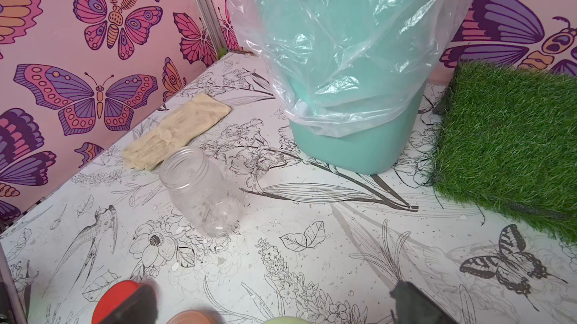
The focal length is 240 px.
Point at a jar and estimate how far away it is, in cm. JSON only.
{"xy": [201, 193], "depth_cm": 30.7}
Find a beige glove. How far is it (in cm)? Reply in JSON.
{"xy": [199, 114], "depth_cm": 59.7}
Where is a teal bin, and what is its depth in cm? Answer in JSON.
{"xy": [368, 150], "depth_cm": 34.1}
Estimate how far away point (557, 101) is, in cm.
33.7
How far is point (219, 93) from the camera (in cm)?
65.3
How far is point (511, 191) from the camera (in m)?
0.293
